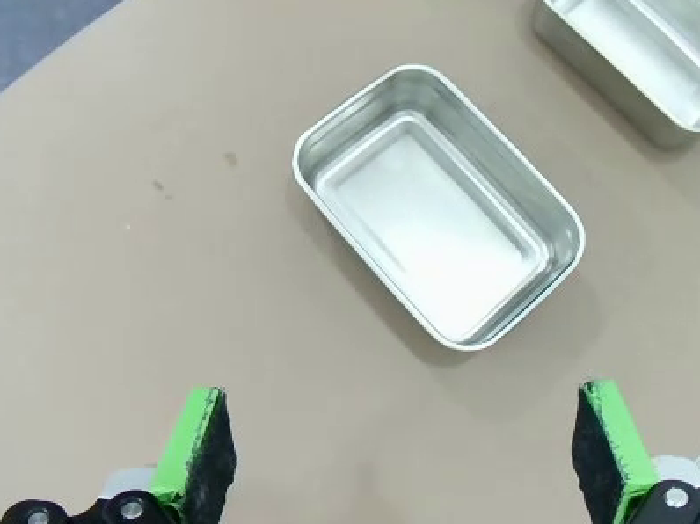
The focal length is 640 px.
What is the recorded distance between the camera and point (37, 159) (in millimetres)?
471

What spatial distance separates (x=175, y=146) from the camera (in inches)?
18.60

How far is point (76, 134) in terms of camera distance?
0.47 m

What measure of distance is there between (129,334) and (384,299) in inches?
7.28

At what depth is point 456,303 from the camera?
0.45m

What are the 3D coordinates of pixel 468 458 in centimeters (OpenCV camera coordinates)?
(8.0, 13.6, 42.1)

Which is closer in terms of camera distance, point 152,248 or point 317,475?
point 317,475

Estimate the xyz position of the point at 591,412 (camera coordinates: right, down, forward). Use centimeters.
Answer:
(4.9, 3.1, 12.2)

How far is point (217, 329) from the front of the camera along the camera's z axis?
17.37 inches

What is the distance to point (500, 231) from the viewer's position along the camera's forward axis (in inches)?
18.00

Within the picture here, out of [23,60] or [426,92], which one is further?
[23,60]

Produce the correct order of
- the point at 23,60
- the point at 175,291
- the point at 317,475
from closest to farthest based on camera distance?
the point at 317,475, the point at 175,291, the point at 23,60

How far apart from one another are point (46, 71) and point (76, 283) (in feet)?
0.63

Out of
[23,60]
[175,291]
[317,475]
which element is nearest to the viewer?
[317,475]

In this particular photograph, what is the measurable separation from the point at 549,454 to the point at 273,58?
0.37 m

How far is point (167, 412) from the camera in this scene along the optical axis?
428 millimetres

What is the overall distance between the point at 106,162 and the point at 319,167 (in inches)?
6.63

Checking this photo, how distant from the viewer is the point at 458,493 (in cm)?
41.5

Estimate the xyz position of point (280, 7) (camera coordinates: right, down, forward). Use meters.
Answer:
(-0.060, -0.211, 0.501)

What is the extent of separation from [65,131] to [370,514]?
373 mm

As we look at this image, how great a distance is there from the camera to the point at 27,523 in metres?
0.09
